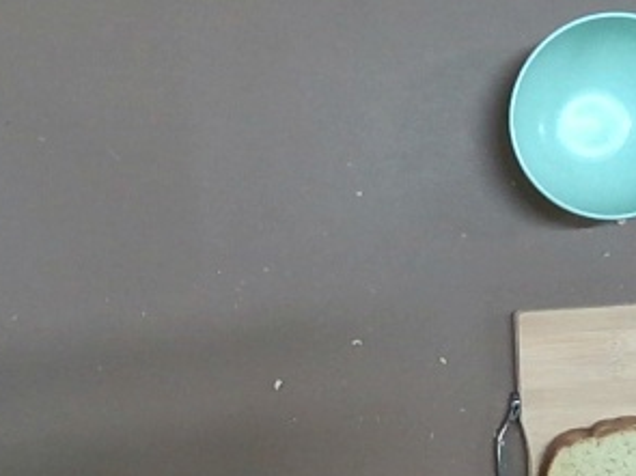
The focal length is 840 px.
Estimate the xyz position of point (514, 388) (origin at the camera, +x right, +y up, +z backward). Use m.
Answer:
(0.142, -0.110, -0.599)

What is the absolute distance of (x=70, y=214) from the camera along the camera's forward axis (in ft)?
2.017

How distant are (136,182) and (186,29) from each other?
0.116 m

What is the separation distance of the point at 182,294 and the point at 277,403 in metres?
0.107

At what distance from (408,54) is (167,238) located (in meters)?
0.218

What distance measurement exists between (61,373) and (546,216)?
1.226ft

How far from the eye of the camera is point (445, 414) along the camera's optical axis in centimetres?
60.3

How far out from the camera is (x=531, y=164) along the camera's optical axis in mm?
569

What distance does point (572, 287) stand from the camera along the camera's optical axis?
596mm

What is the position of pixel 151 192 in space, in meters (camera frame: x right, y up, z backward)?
(-0.121, 0.032, -0.611)

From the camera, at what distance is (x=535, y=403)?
1.940 feet

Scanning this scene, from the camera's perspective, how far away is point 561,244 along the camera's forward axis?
596 millimetres

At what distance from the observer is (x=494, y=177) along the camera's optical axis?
597 mm

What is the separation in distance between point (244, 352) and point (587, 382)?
24.7cm

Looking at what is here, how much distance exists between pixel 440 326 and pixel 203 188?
0.199 m

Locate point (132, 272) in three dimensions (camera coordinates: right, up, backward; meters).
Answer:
(-0.136, -0.026, -0.613)

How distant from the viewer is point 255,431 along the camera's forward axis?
611mm

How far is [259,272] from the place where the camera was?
1.995 feet
